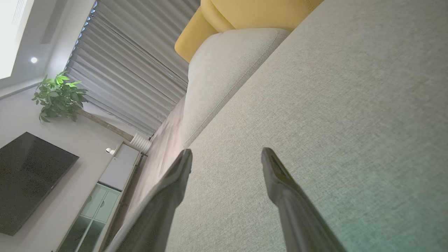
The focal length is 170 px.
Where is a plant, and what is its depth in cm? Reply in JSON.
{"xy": [57, 96], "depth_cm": 261.4}
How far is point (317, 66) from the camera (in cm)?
21.9
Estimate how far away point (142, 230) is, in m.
0.059
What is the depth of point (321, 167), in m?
0.148
